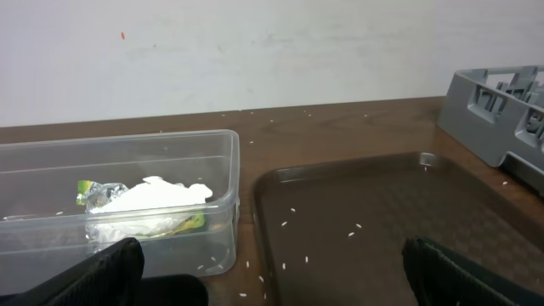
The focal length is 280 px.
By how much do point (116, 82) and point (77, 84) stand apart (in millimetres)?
76

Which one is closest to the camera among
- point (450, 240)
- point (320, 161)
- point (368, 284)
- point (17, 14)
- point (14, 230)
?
point (14, 230)

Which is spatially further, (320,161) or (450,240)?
(320,161)

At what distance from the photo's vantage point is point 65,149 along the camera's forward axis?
0.314 metres

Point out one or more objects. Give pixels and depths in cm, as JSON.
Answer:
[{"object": "tub", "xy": [120, 147], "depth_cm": 31.6}]

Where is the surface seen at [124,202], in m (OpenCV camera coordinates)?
(-0.165, 0.054, 0.302)

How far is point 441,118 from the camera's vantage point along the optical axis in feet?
1.685

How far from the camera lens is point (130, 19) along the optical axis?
1.643 feet

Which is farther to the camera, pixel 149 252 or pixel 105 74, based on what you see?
pixel 105 74

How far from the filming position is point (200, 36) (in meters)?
0.528

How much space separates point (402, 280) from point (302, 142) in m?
0.278

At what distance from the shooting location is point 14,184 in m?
0.329

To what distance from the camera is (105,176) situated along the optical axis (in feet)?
1.100

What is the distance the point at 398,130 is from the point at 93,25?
0.594 m

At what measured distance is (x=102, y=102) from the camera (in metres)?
0.570

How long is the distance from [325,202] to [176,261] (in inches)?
7.36

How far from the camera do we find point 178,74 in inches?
22.00

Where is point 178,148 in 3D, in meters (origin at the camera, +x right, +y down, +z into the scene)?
(-0.112, -0.006, 0.320)
